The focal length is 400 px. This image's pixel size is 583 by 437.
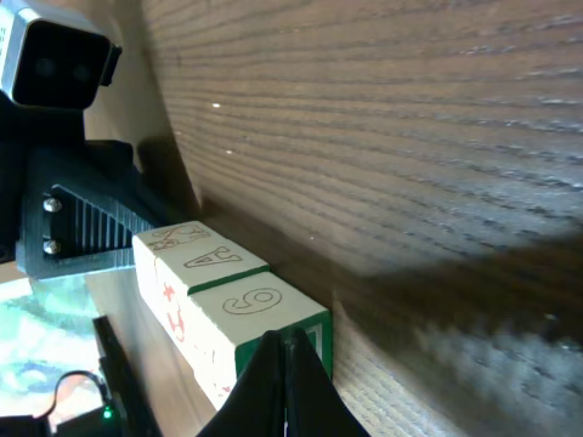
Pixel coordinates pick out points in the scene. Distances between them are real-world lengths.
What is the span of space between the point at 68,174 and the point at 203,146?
69 millimetres

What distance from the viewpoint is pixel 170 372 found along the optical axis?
0.949 ft

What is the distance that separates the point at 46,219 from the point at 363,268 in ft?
0.513

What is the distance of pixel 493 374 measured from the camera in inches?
2.73

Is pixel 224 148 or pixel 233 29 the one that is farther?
pixel 224 148

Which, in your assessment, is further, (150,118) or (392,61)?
(150,118)

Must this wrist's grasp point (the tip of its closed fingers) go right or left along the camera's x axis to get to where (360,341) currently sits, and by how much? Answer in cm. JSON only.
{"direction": "right", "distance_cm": 2.1}

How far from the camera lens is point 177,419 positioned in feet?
1.000

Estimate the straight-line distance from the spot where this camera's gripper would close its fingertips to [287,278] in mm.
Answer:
30

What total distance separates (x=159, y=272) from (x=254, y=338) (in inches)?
2.19

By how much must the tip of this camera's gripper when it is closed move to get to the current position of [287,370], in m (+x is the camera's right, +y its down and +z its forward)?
(0.003, -0.006, -0.021)

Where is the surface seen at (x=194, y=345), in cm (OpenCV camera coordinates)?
(-2.8, 3.7, 11.3)

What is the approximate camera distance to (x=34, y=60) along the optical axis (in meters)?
0.164

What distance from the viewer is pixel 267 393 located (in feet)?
0.210

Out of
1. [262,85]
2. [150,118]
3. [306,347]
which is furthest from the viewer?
[150,118]

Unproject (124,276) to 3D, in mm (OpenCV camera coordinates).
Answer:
(-162, 56, 374)

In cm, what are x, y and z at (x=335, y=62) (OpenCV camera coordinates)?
(0.9, -3.4, 8.5)

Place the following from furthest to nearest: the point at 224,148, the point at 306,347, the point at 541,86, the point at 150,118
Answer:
1. the point at 150,118
2. the point at 224,148
3. the point at 306,347
4. the point at 541,86

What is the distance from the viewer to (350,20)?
0.079m

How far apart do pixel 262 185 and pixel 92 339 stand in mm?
979

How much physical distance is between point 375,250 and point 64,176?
14.9 centimetres

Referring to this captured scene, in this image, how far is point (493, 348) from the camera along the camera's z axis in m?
0.068

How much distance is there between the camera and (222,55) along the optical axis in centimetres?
12.6

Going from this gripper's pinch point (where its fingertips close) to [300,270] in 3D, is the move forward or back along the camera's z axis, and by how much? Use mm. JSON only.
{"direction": "forward", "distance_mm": 19}

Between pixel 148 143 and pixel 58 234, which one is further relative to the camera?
pixel 148 143

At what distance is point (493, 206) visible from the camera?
0.063 meters
